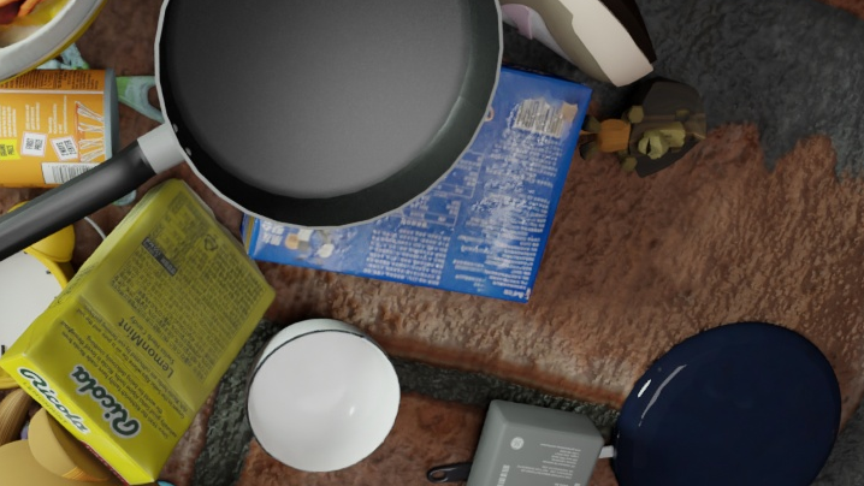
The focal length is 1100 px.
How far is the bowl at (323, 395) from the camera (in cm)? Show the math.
Opposite edges: (323, 318), (323, 472)
True size ≈ 11.4 cm
Size in the image = 472 - 318 = 154 px
Depth = focal length × true size / size in the image = 1100 × 11.4 / 154 = 81.4 cm
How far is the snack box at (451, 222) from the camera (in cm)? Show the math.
Opposite edges: (242, 222), (554, 220)
True size ≈ 21.3 cm
Size in the image = √((554 - 242)² + (222 - 220)²) = 312 px
Depth = focal length × true size / size in the image = 1100 × 21.3 / 312 = 75.1 cm
